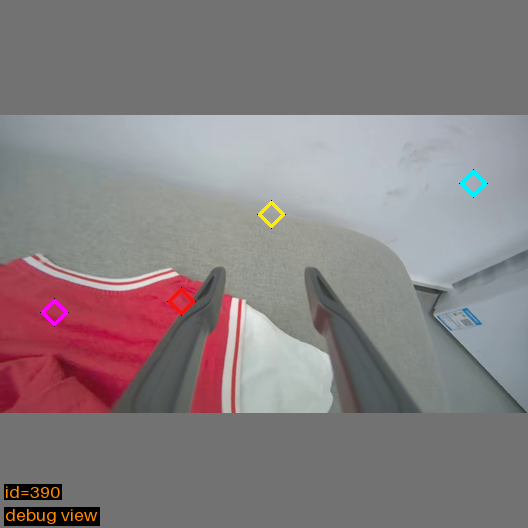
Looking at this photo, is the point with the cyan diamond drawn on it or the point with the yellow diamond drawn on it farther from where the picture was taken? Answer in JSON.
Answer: {"result": "point with the cyan diamond drawn on it"}
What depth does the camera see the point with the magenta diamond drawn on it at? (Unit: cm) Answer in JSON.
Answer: {"result_cm": 17.2}
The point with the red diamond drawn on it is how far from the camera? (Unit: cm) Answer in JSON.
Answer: {"result_cm": 20.3}
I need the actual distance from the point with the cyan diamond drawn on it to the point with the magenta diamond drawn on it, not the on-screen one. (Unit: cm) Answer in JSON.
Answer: {"result_cm": 71.7}
